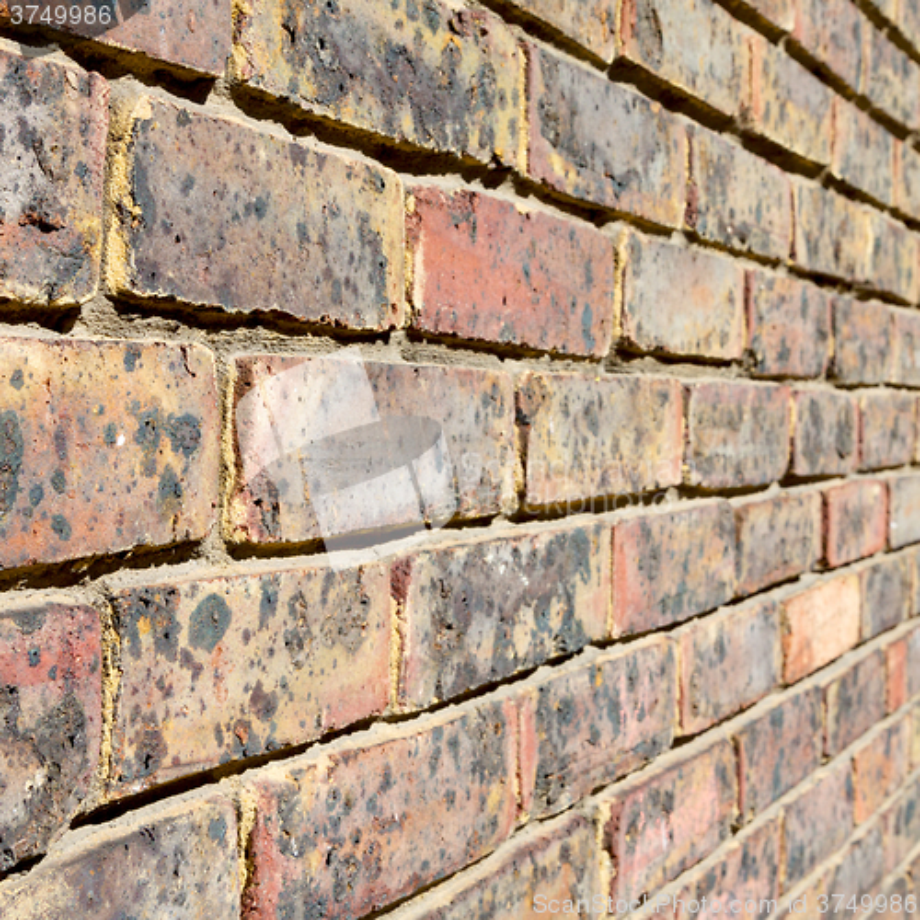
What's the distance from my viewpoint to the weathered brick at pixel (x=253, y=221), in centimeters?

About 61.0 centimeters

